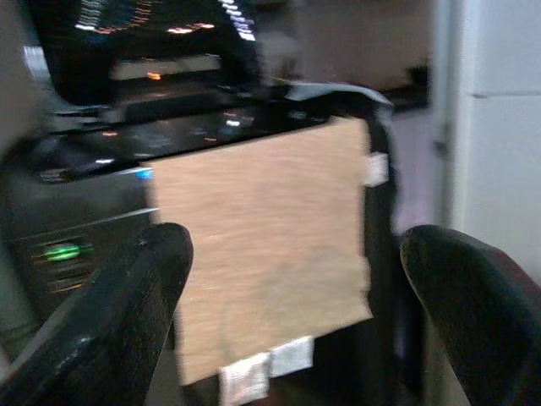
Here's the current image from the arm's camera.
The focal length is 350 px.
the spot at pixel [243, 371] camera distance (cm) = 47.3
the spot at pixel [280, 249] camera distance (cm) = 44.1
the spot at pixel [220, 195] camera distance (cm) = 39.5
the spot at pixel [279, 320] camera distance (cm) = 46.8
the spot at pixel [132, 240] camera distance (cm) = 8.1
